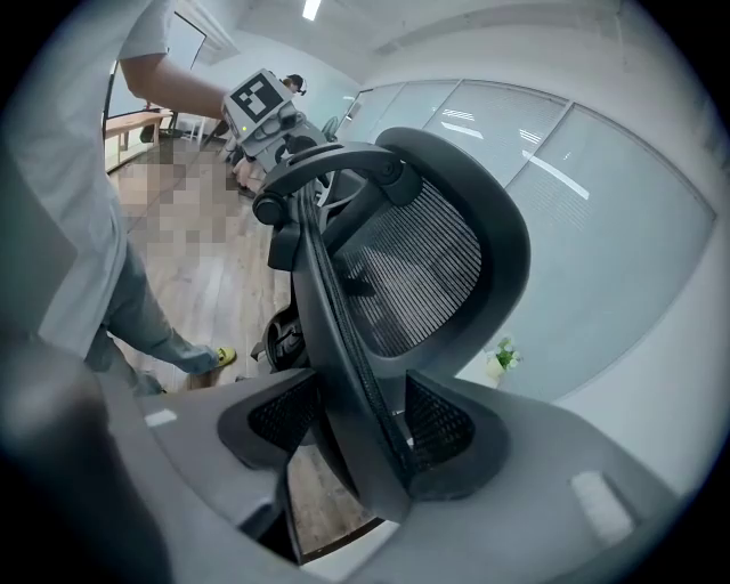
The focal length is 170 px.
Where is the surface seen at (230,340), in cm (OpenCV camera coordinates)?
(-74.6, 29.8, 81.8)

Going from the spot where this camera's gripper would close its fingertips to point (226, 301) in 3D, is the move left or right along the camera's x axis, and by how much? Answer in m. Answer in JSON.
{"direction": "left", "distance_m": 0.860}

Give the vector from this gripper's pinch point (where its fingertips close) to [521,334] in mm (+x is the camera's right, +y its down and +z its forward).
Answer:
(797, 180, 559)

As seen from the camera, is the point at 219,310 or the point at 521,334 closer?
the point at 521,334

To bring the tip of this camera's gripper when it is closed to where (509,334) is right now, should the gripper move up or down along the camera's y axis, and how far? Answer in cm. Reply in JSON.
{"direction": "down", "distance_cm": 18.7}

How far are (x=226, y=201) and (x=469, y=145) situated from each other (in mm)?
2342

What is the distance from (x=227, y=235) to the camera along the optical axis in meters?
1.244

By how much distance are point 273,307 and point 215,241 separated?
78.2 cm

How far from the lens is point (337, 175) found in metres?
1.002

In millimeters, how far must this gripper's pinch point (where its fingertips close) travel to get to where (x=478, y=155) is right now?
1443

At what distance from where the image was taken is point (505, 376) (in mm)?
686

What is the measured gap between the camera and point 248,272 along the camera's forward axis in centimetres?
116.2

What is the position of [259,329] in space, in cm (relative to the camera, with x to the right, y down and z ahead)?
(-63.9, 25.4, 96.1)

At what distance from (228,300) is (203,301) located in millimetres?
158

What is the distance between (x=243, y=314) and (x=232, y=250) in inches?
23.86

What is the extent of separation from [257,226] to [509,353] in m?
2.141

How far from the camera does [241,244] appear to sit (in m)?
1.278

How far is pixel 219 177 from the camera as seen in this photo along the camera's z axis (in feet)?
5.497

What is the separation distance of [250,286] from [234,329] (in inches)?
13.54

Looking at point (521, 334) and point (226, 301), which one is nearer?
point (521, 334)

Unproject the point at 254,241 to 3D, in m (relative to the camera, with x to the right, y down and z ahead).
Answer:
(-0.979, -0.424, 1.392)

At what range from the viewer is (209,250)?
3.456ft

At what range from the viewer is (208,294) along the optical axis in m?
0.875

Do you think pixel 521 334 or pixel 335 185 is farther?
pixel 335 185

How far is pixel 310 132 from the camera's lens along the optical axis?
8.45 inches
